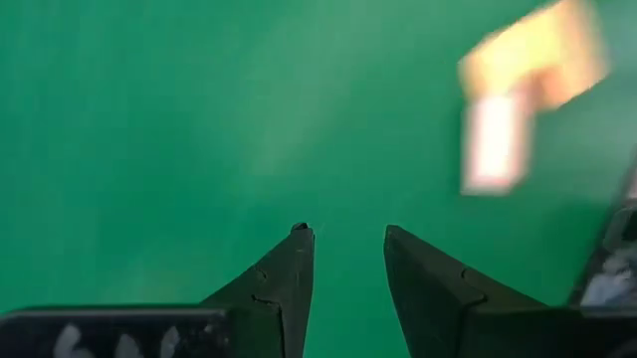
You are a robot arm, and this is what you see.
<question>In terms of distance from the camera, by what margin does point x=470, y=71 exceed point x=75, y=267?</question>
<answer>approximately 84 millimeters</answer>
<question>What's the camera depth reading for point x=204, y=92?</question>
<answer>approximately 164 millimeters</answer>
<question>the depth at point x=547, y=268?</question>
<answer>approximately 269 millimeters</answer>
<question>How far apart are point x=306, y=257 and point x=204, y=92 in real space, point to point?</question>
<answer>approximately 119 millimeters</answer>
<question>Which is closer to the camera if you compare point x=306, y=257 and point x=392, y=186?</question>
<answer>point x=306, y=257</answer>
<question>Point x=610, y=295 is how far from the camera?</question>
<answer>approximately 268 millimeters</answer>
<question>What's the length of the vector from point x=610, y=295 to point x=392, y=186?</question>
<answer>approximately 226 millimeters</answer>
